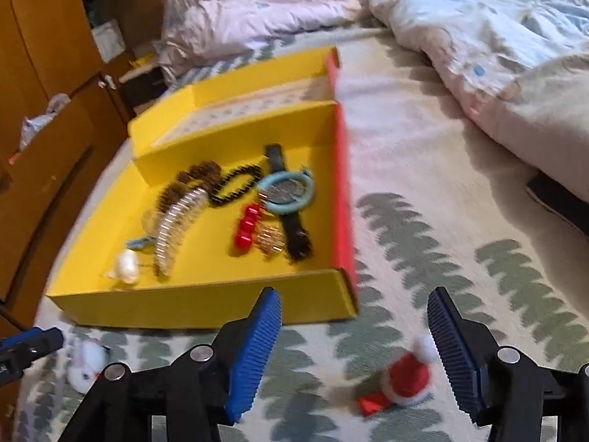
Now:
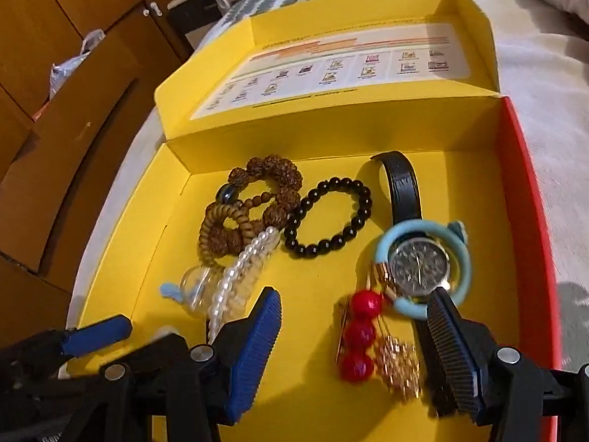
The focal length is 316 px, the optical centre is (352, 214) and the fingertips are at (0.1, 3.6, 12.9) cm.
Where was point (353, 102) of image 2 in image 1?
[253, 120]
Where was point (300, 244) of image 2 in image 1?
[218, 198]
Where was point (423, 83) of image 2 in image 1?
[293, 105]
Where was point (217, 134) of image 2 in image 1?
[170, 152]
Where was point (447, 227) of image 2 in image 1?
[300, 172]
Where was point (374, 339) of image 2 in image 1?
[254, 225]
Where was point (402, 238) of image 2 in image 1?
[275, 182]
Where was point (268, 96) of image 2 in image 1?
[203, 127]
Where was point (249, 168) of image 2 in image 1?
[190, 171]
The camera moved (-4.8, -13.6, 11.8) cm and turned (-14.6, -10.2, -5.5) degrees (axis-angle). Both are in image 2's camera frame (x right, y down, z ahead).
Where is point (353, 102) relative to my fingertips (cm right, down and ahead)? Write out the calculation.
Same point in image 1: (253, 120)
Lens distortion: too large to triangulate
Depth ≈ 22.8 cm
Right of the camera ≈ 0.1 cm
Down from the camera ≈ -8.4 cm
Offset = (right, down, depth) − fingertips = (0.1, -8.4, 22.8) − (0.1, 3.6, 12.9) = (0.0, -12.0, 9.9) cm
Between the fingers? no
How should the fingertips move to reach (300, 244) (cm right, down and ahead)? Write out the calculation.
Same point in image 1: (218, 198)
Lens distortion: small
With the camera's turn undone = (218, 198) rotated by (14.6, 10.2, 5.5) degrees = (282, 107)
Shift in y = 107 − 244 = -137 px
Pixels from centre = 107 − 214 = -107 px
Depth = (focal length × move down − pixels from centre × move ahead) / shift = (316 × (-13.6) − (-107) × 11.8) / (-137) = (-4297.6 − (-1262.6)) / (-137) = -3035 / (-137) = 22.2 cm
Right of the camera = (x − centre x) × depth / focal length = (300 − 352) × 22.2 / 316 = -3.7 cm
Down from the camera = (y − centre y) × depth / focal length = (244 − 214) × 22.2 / 316 = 2.1 cm
Offset = (right, down, depth) − fingertips = (-3.7, 2.1, 22.2) − (0.1, 3.6, 12.9) = (-3.8, -1.5, 9.3) cm
Between the fingers? no
